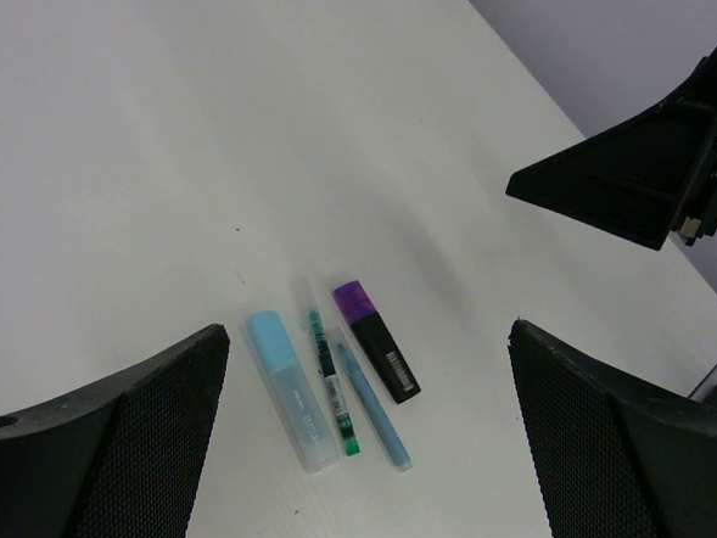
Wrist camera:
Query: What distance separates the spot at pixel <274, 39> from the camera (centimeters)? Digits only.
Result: 55.0
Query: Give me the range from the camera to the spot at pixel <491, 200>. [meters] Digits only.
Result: 0.546
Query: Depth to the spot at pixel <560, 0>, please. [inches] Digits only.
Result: 29.2
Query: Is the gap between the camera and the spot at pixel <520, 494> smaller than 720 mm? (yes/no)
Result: yes
